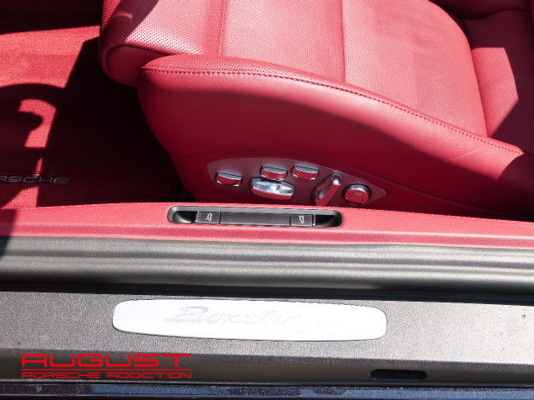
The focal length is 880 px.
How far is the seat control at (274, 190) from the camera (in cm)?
117.5
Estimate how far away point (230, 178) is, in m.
1.176
